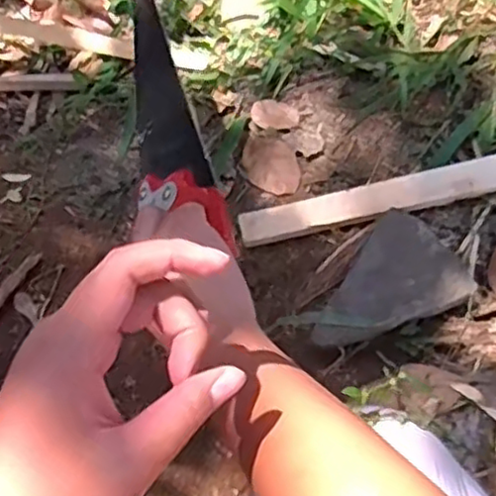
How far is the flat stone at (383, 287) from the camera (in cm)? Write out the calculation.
Endpoints: (408, 213), (323, 347)
Actual size ≈ 16.7 cm
Apparent size = √((408 − 323)² + (347 − 213)²) = 159 px
Focal length ≈ 680 px
Depth = focal length × actual size ÷ apparent size = 680 × 16.7 ÷ 159 = 71.4 cm
